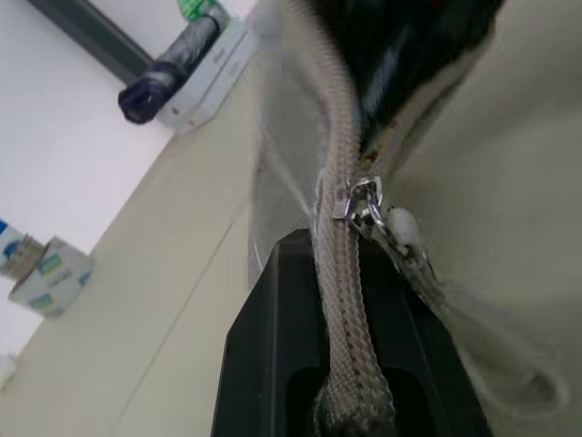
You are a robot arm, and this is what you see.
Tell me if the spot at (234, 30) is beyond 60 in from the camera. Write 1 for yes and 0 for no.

0

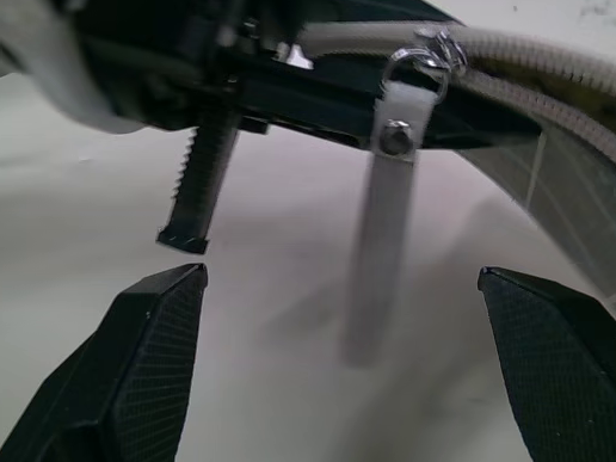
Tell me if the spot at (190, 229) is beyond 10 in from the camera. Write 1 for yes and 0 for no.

0

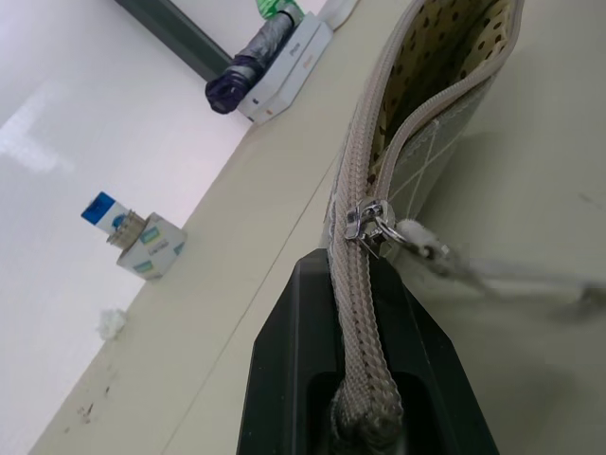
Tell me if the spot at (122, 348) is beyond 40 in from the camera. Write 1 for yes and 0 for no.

0

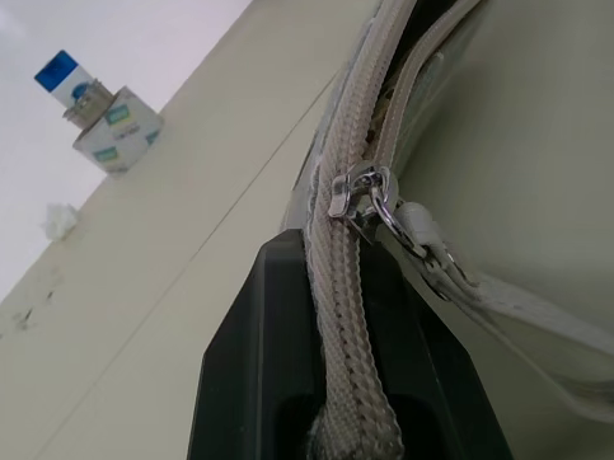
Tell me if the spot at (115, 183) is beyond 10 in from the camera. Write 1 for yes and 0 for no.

1

